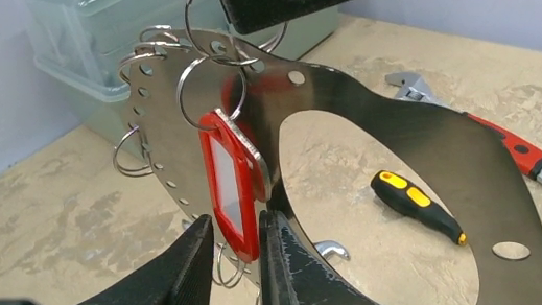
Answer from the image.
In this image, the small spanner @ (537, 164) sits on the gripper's right.
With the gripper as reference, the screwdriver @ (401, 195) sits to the right.
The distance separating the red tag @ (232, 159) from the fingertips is 3.3 centimeters.
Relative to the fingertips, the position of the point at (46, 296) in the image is lower.
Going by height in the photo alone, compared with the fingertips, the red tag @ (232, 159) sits higher.
